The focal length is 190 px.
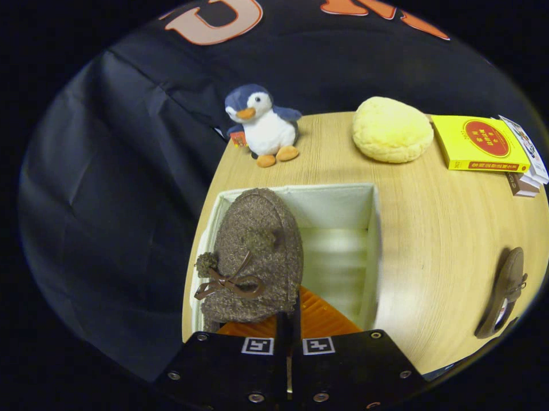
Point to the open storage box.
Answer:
(376, 239)

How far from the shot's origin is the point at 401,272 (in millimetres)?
243

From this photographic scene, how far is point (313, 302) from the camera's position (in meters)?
0.105

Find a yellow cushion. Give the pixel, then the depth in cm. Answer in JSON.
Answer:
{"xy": [390, 131], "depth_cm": 25.2}

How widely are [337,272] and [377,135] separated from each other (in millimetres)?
279

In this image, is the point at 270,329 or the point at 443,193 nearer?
the point at 270,329

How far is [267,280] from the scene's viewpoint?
0.363ft

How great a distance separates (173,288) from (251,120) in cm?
73.1

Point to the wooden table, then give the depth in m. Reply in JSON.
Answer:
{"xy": [450, 228], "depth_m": 0.226}

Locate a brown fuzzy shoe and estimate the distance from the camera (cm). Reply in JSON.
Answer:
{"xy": [255, 256], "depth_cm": 12.2}

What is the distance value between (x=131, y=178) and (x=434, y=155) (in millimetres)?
915

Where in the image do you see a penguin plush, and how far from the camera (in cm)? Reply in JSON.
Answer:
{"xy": [265, 125], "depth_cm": 37.0}

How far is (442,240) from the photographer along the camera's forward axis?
227mm

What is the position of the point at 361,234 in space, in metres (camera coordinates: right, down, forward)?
(0.144, 0.056, 0.284)

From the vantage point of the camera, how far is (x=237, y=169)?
0.508 m

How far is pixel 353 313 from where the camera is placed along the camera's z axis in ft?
0.775

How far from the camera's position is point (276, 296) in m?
0.103

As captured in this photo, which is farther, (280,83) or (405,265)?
(280,83)

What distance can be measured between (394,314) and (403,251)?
0.131 meters

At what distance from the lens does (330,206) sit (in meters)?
0.224

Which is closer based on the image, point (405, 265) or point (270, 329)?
point (270, 329)

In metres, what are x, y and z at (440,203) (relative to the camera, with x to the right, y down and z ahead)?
(0.312, -0.009, 0.252)
